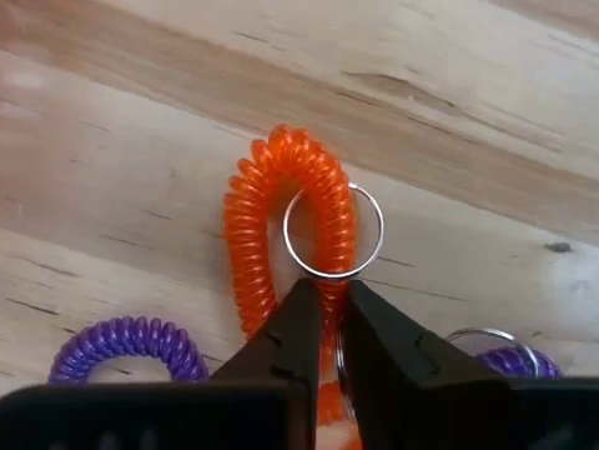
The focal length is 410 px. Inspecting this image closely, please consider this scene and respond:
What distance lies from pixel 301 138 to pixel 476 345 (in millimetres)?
78

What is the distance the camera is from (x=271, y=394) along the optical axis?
35 millimetres

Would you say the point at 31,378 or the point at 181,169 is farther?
the point at 31,378

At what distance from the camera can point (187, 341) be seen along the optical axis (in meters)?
0.112

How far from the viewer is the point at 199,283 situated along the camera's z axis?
110 mm

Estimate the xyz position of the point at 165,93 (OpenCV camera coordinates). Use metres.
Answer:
(-0.032, -0.031, 0.095)

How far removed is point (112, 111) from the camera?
0.314 feet

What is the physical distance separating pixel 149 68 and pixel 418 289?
88 mm

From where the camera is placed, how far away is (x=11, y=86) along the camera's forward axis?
94 mm

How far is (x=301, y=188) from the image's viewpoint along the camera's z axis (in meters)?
0.102

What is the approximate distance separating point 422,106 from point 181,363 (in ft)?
0.300

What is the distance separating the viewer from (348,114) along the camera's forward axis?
9.8 cm

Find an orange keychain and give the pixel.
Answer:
(270, 199)

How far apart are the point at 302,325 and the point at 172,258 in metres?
0.047

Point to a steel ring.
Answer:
(335, 231)

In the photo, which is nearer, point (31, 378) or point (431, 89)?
point (431, 89)

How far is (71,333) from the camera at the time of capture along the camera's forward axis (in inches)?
4.50

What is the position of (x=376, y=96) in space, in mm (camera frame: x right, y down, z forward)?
(18, -30, 96)
